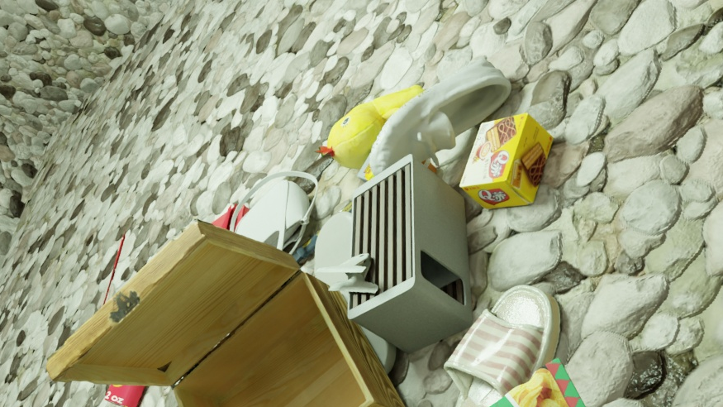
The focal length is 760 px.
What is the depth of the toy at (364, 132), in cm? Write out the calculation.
Edge pixels: (414, 85), (348, 168)
Actual size ≈ 18.2 cm
Size in pixels = √((414 - 348)² + (168 - 85)²) = 106 px
Depth = focal length · actual size / size in pixels = 760 · 18.2 / 106 = 130.5 cm
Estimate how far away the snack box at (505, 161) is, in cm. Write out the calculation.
Edge pixels: (523, 113), (491, 208)
Actual size ≈ 13.5 cm
Size in pixels = √((523 - 491)² + (208 - 113)²) = 100 px
Depth = focal length · actual size / size in pixels = 760 · 13.5 / 100 = 102.6 cm
